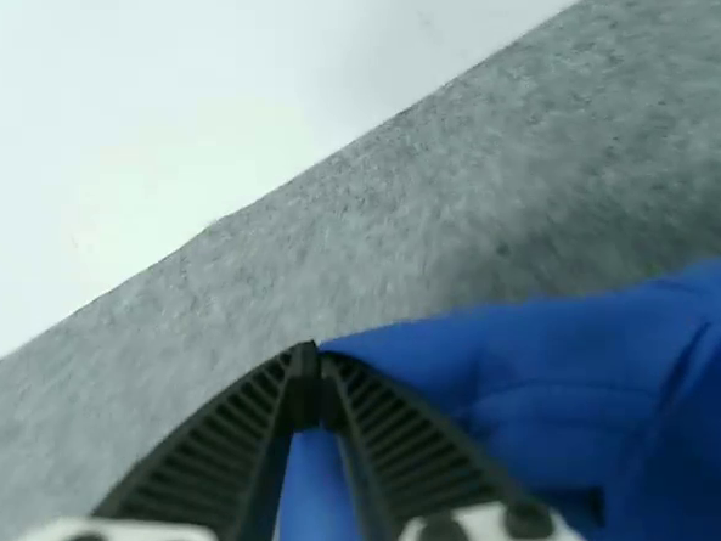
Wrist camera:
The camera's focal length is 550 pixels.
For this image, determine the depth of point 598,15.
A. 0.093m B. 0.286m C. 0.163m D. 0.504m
B.
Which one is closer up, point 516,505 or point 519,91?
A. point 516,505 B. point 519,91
A.
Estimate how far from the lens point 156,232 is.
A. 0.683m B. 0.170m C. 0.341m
C.
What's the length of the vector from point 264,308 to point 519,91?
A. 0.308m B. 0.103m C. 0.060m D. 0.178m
D.
